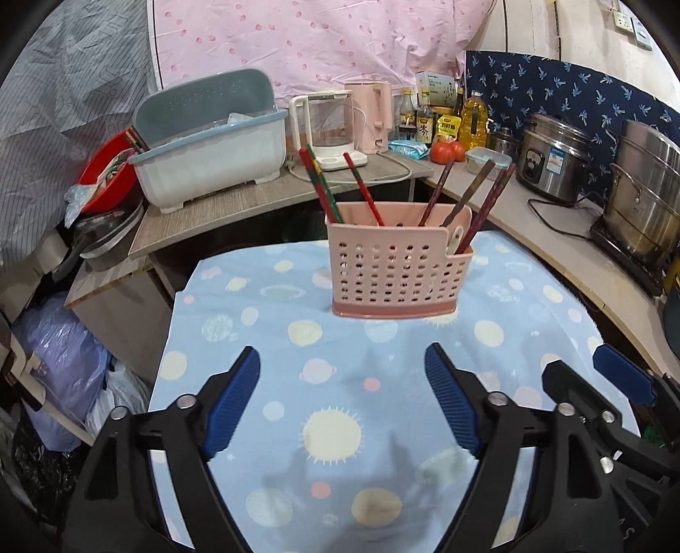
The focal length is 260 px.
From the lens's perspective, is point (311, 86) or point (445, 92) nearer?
point (311, 86)

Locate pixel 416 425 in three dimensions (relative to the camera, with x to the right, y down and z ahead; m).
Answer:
(0.083, 0.161, 0.243)

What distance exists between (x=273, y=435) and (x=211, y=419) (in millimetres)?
218

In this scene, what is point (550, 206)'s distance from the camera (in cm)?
57.2

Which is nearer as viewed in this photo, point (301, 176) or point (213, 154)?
point (213, 154)

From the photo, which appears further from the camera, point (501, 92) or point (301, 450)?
point (501, 92)

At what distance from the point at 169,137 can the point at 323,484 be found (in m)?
0.897

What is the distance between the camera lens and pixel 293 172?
2.141ft

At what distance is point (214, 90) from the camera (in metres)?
0.533

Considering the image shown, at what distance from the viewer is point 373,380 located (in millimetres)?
290

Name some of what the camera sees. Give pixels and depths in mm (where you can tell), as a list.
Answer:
- blue planet-print cloth (340, 425): 249 mm
- glass kettle (327, 127)
- pink kettle (374, 114): 684 mm
- rice cooker (552, 157)
- blue-grey dish rack (212, 141): 471 mm
- pink perforated utensil holder (399, 265): 305 mm

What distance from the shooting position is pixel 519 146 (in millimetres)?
755

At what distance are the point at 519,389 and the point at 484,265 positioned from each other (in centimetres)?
25.4

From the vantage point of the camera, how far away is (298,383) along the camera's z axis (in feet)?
0.947

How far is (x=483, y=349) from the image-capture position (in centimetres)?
30.6

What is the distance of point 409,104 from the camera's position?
35.74 inches

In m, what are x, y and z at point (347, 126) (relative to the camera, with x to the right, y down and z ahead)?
(0.023, -0.473, 0.732)

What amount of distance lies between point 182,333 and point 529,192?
0.961 meters
